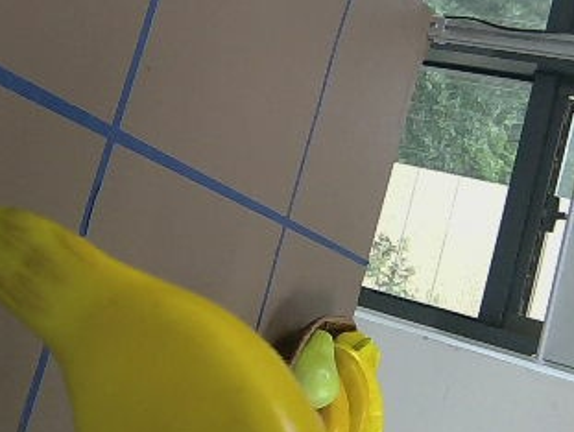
Could you figure out which of the surface at (x=229, y=240) and the surface at (x=358, y=373) is farther away?
Answer: the surface at (x=358, y=373)
how far away is the surface at (x=176, y=91) from the camera in this shot
A rough figure will do.
Answer: 27 inches
what depth is the surface at (x=294, y=135) at
A rough figure will do.
Answer: 37 inches
Tell me the distance between the camera and the surface at (x=283, y=420). A rough figure will do.
Answer: 6 inches
